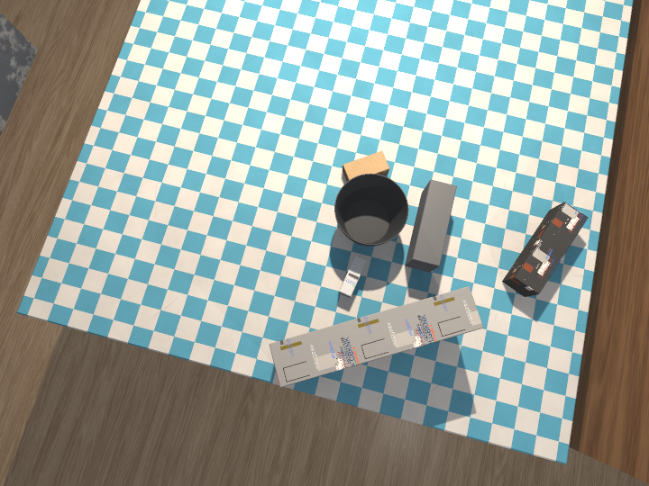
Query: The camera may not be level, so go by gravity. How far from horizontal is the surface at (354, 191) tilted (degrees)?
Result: 76
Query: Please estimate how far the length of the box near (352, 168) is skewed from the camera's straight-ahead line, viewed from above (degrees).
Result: 70
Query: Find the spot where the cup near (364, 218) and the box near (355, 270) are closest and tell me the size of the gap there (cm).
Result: 1.6
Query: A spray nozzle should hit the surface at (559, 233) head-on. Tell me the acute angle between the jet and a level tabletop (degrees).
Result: 90
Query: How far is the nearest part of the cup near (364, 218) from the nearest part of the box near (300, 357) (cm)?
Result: 8.1
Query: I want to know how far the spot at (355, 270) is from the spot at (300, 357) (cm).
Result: 15.5
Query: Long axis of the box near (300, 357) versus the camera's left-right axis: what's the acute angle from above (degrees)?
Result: 16
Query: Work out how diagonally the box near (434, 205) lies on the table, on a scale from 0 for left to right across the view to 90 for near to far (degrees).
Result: 75
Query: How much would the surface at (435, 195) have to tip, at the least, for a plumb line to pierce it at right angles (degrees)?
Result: 0
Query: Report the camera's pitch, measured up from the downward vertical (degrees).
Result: 12
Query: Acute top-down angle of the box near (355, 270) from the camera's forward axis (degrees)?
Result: 25
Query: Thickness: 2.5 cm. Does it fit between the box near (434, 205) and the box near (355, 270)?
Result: Yes
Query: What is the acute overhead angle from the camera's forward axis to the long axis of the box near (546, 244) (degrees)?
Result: 37
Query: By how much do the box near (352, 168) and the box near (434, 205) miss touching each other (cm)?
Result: 5.5
